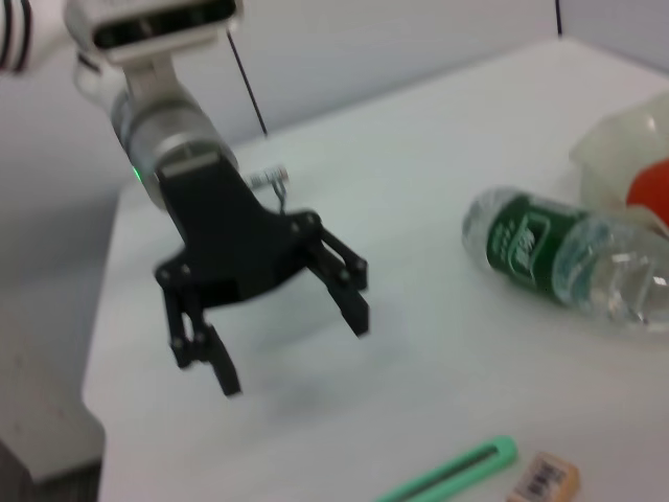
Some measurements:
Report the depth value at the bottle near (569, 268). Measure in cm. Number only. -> 38.1
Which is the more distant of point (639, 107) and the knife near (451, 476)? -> point (639, 107)
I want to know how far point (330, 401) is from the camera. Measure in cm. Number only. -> 40.1
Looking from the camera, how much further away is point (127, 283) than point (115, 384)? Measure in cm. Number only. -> 11.8
